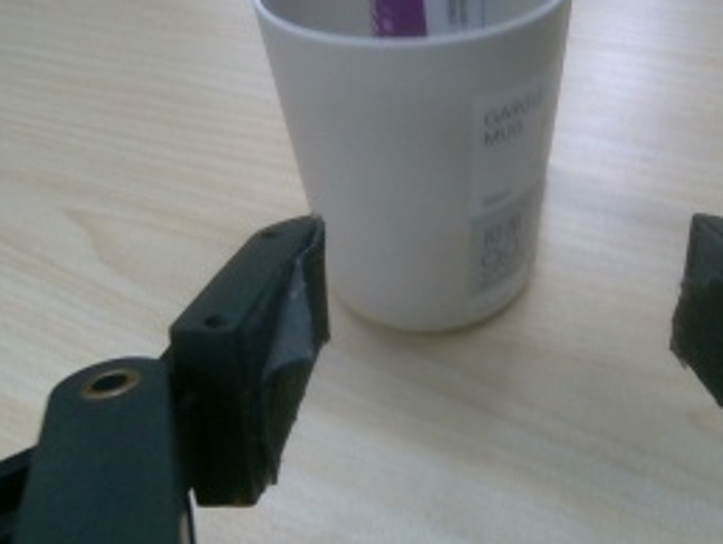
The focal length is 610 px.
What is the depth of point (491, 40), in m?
0.125
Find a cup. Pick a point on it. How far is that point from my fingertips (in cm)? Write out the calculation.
Where the fingertips would meet: pixel (498, 252), depth ≈ 11.2 cm
Cup: pixel (418, 113), depth ≈ 13.2 cm
Ahead = object depth − fingertip depth = 13.2 − 11.2 = 2.0 cm
Right of the fingertips ≈ -1.6 cm
Down from the fingertips ≈ -2.9 cm
Distance = √(ahead² + right² + down²) = √(2.0² + (-1.6)² + (-2.9)²) = 3.9 cm
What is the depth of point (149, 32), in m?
0.368
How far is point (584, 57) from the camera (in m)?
0.327
